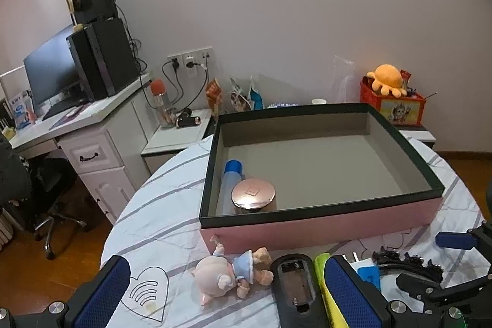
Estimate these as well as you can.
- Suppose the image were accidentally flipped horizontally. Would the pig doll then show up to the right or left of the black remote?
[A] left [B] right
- [B]
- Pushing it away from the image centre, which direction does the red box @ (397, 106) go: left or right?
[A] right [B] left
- [A]
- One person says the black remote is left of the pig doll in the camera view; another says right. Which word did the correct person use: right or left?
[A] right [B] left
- [A]
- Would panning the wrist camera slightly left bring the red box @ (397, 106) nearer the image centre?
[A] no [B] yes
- [A]
